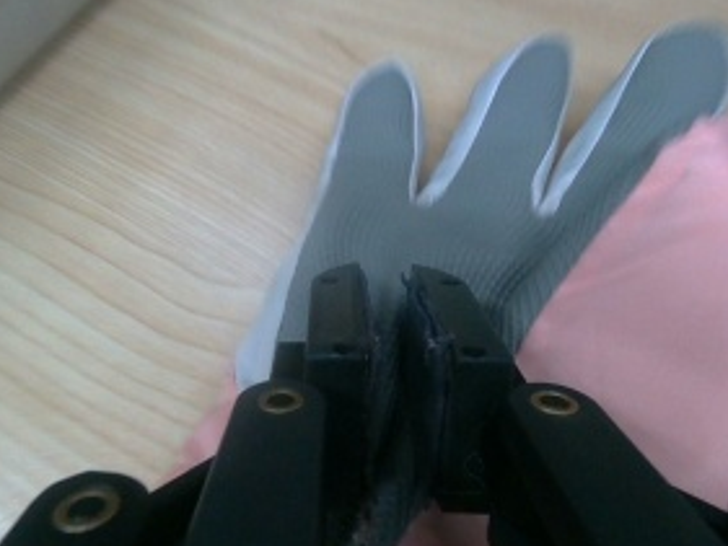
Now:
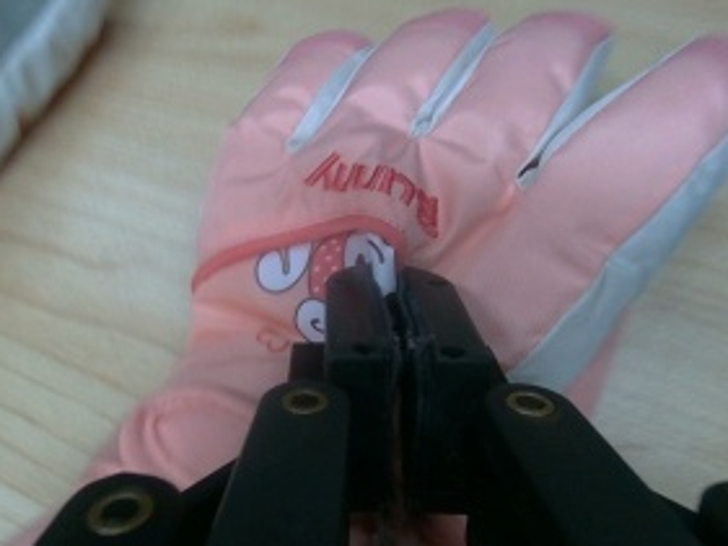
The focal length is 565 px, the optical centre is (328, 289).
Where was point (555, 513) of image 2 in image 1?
on the gripper
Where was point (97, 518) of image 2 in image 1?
on the gripper
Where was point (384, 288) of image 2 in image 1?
moved
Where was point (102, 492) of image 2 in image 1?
on the gripper
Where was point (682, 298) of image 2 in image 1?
out of view
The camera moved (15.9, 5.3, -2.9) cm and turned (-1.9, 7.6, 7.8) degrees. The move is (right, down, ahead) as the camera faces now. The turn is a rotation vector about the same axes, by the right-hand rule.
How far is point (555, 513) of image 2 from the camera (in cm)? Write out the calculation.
Same point in image 1: it moves with the camera, so can't triangulate
Depth by eye ~ 5.2 cm
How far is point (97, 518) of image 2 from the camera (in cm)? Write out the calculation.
Same point in image 1: it moves with the camera, so can't triangulate
Depth by eye ~ 5.5 cm
